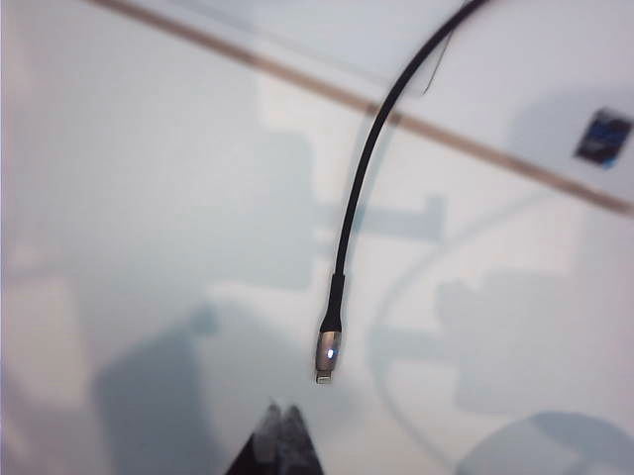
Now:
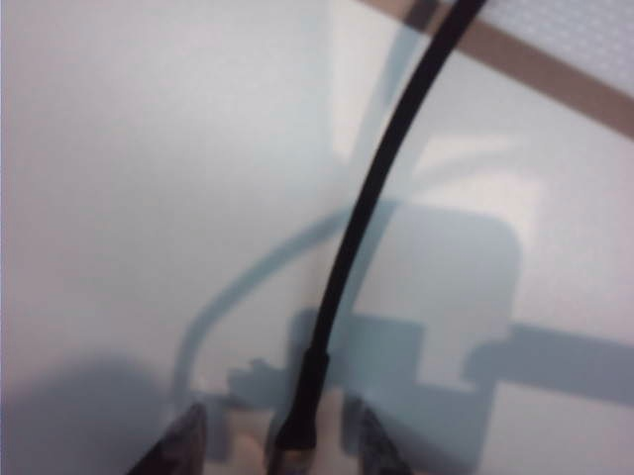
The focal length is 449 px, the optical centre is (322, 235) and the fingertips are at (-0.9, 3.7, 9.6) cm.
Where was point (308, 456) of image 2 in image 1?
[338, 335]
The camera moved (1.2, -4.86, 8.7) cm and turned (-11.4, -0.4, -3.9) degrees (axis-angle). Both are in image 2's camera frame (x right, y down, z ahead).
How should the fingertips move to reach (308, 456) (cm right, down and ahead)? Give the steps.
Same point in image 1: (338, 335)
Lens distortion: small
Without the rotation = (338, 335) rotated by (11.4, 0.4, 3.9) degrees = (337, 245)
Disparity in y = 245 − 456 = -211 px
Pixels from centre = 245 − 235 = 10 px
Depth = (focal length × move down − pixels from centre × move ahead) / disparity = (449 × (-4.86) − 10 × 8.7) / (-211) = (-2182.14 − 87) / (-211) = -2269.14 / (-211) = 10.8 cm
Right of the camera = (x − centre x) × depth / focal length = (308 − 322) × 10.8 / 449 = -0.3 cm
Down from the camera = (y − centre y) × depth / focal length = (456 − 235) × 10.8 / 449 = 5.3 cm
Offset = (right, down, depth) − fingertips = (-0.3, 5.3, 10.8) − (-0.9, 3.7, 9.6) = (0.6, 1.6, 1.2) cm
Between the fingers? no
